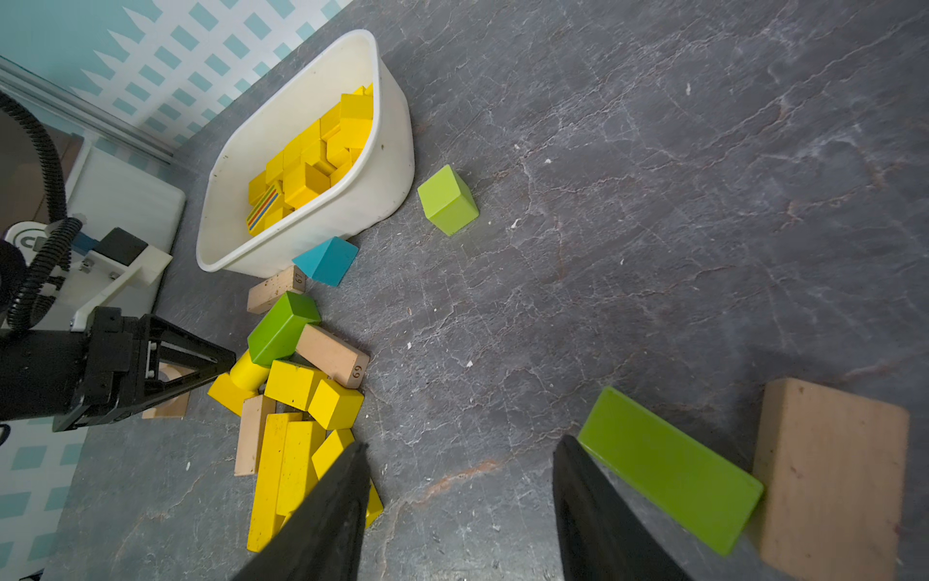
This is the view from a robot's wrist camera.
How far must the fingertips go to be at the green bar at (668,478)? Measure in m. 0.092
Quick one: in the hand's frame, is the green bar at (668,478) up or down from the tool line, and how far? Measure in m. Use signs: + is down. 0.035
